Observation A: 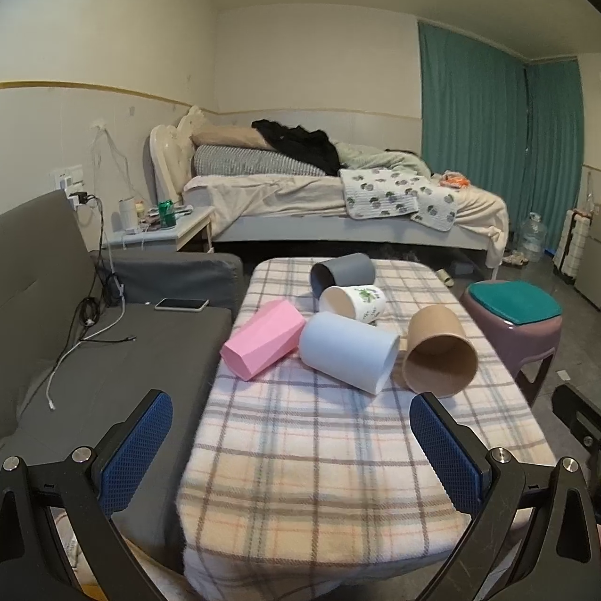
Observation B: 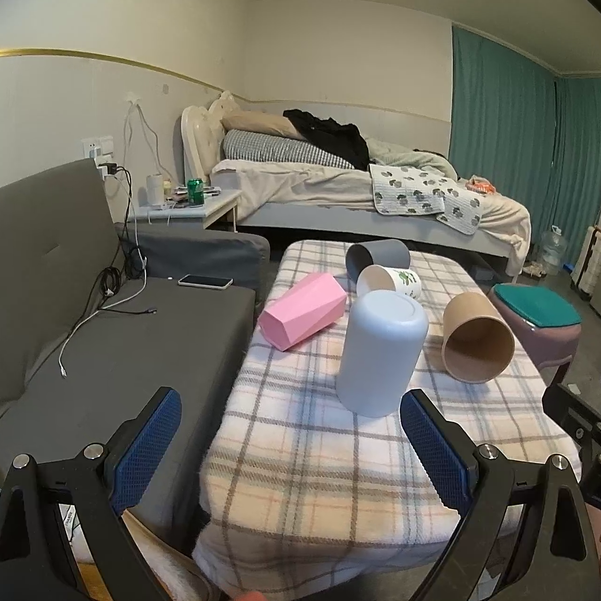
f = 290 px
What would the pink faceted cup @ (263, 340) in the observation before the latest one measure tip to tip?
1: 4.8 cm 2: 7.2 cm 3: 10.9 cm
3: 10.9 cm
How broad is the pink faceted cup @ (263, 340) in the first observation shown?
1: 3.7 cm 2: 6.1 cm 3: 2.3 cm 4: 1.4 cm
2: 6.1 cm
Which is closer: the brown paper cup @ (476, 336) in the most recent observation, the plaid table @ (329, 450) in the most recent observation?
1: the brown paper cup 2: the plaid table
2: the plaid table
